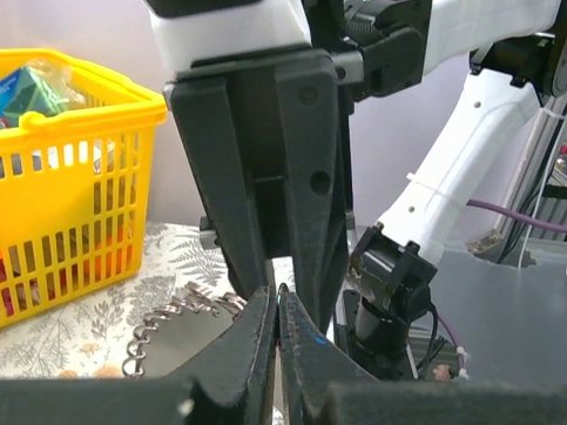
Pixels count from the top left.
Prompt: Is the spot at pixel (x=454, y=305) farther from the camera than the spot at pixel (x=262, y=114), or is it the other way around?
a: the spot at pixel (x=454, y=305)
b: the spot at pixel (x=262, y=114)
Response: a

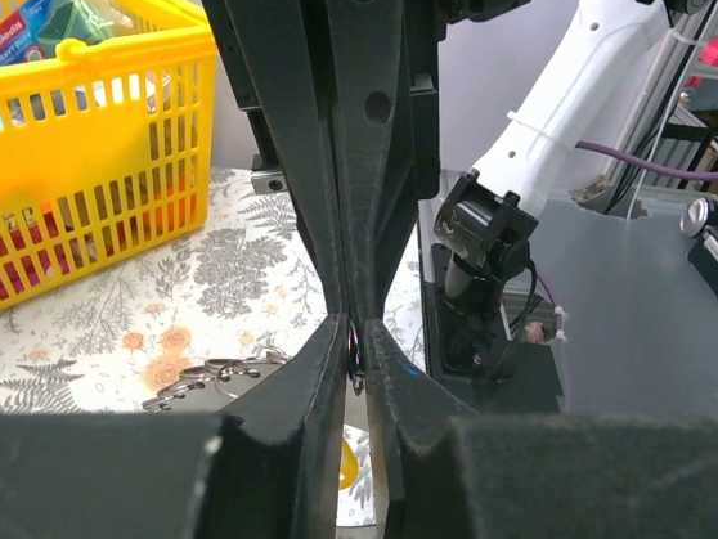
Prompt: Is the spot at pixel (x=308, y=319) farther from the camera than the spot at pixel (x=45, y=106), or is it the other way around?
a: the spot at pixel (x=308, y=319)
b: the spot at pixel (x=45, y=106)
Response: a

